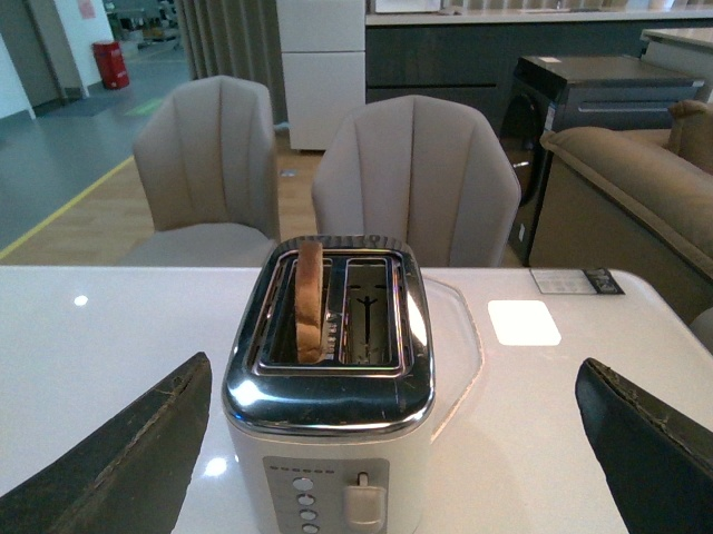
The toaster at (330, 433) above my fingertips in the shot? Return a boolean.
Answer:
False
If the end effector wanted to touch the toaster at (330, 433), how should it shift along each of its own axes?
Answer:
Left: 2.4 centimetres / down: 15.1 centimetres / forward: 10.9 centimetres
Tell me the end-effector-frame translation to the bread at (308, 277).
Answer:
Left: 4.6 centimetres / down: 10.5 centimetres / forward: 21.8 centimetres
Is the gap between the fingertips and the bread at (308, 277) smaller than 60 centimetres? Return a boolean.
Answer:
True
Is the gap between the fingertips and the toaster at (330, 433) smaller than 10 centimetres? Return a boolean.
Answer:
False
